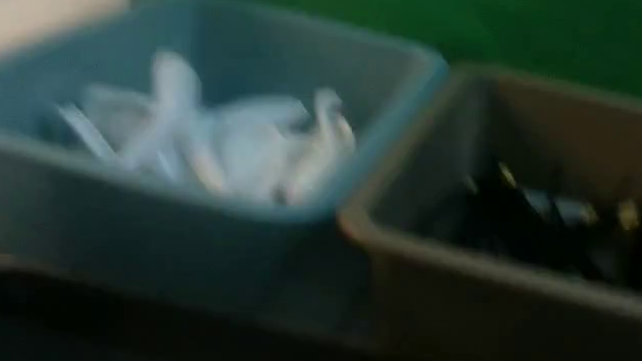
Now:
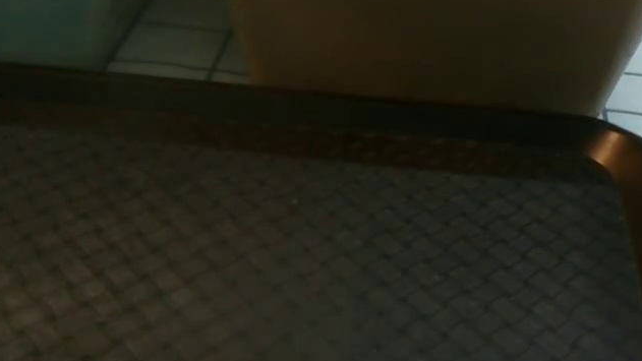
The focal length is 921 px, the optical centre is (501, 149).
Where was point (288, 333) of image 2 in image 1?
out of view
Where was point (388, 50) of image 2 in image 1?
[503, 349]
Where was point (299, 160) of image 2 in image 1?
out of view
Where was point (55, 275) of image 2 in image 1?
out of view
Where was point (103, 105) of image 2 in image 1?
out of view
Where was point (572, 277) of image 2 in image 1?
out of view
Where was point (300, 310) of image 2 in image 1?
out of view
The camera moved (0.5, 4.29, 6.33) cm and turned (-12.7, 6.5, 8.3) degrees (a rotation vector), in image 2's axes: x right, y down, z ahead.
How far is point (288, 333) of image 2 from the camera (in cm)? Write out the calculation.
In image 1: out of view, so can't triangulate
Estimated depth: about 30.6 cm
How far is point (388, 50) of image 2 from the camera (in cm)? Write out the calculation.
In image 1: (503, 349)
Lens distortion: small
Corrected for the turn = (503, 349) rotated by (12.7, -6.5, -8.3) degrees = (413, 148)
Parallax in y = 148 - 50 = 98 px
Pixels from centre = 148 - 149 = -1 px
Depth = (focal length * move down - pixels from centre * move ahead) / parallax = (921 * 4.29 - (-1) * 6.33) / 98 = (3951.09 - (-6.33)) / 98 = 3957.42 / 98 = 40.4 cm
